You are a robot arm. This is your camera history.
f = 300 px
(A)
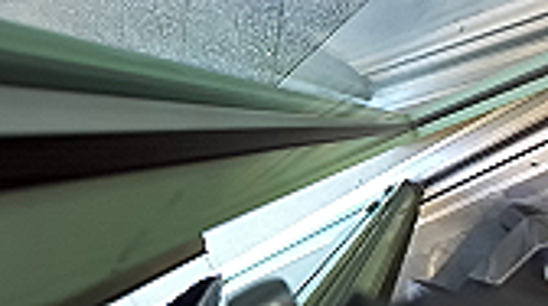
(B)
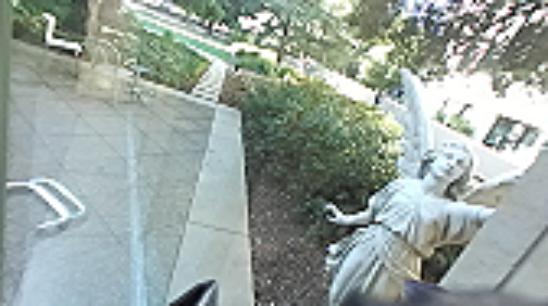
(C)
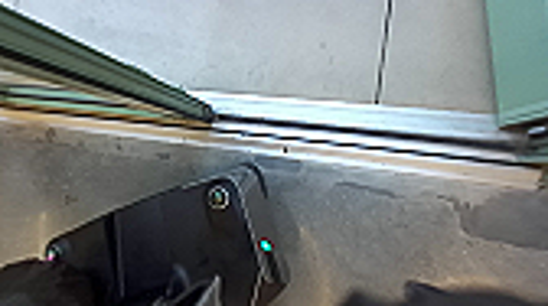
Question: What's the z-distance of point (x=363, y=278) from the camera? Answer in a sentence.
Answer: From the lens, point (x=363, y=278) is about 88.9 centimetres away.

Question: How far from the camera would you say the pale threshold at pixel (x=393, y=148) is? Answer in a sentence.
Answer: Looking through the camera, the pale threshold at pixel (x=393, y=148) is about 88.8 centimetres away.

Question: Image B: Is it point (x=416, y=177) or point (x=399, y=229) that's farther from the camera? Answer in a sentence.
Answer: Of point (x=416, y=177) and point (x=399, y=229), the one farther from the camera is point (x=416, y=177).

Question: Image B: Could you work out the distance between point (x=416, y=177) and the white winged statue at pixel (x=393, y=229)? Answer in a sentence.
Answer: The white winged statue at pixel (x=393, y=229) lies at a distance from point (x=416, y=177) of about 30.1 centimetres.

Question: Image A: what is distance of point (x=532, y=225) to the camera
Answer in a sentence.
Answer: Point (x=532, y=225) sits 62.4 centimetres from the camera.

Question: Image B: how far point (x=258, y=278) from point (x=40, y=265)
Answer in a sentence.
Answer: Point (x=258, y=278) and point (x=40, y=265) are 99.6 centimetres apart.

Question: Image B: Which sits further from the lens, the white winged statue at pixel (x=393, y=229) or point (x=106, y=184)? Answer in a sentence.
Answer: Looking at point (x=106, y=184) and the white winged statue at pixel (x=393, y=229), the one further back is point (x=106, y=184).

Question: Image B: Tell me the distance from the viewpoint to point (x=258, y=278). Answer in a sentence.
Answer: Point (x=258, y=278) lies at roughly 163.2 centimetres from the camera.

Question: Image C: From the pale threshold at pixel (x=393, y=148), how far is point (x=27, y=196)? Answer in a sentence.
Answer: Between the pale threshold at pixel (x=393, y=148) and point (x=27, y=196), the distance is 145.4 centimetres.

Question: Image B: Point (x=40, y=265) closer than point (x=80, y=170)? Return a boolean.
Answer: True

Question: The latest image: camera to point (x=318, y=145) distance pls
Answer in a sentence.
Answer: Point (x=318, y=145) has a depth from the camera of 93.8 centimetres.

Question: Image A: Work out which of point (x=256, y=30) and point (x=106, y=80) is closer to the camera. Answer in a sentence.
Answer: Between point (x=256, y=30) and point (x=106, y=80), the one more in the foreground is point (x=106, y=80).

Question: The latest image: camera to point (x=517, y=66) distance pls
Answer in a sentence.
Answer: From the look of it, point (x=517, y=66) is 75.0 centimetres from the camera.

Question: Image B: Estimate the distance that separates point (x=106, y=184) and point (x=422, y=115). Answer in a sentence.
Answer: The estimated distance from point (x=422, y=115) to point (x=106, y=184) is 145.9 centimetres.

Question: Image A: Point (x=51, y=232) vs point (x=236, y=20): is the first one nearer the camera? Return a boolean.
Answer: True

